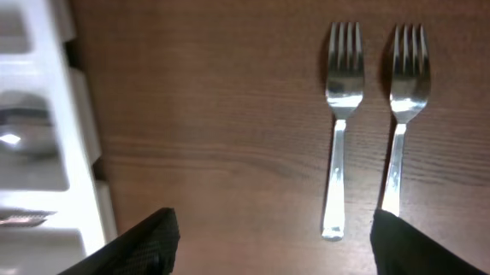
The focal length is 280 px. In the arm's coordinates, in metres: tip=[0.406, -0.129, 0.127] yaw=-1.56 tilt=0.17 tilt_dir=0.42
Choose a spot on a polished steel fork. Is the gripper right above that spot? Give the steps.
Polished steel fork: at (345, 75)
Spot straight below the gripper: (283, 117)
Gap right in the image ≈ 0.044 m
Gap up in the image ≈ 0.037 m
Image right, in the arm's axes = (cos(yaw), sin(yaw)) = (cos(-1.56), sin(-1.56)) = (0.011, -1.000)
Image up, in the arm's axes = (-sin(yaw), cos(yaw)) = (1.000, 0.011)
Move = gap right · image right + gap up · image up = 0.044 · (0.011, -1.000) + 0.037 · (1.000, 0.011) = (0.037, -0.044) m
Target = tip + move = (0.406, -0.129) + (0.037, -0.044) = (0.443, -0.173) m
Distance to move = √(0.037² + (-0.044)²) = 0.057 m
Lined up (within 0.02 m)? 0.057 ≥ 0.02, so no
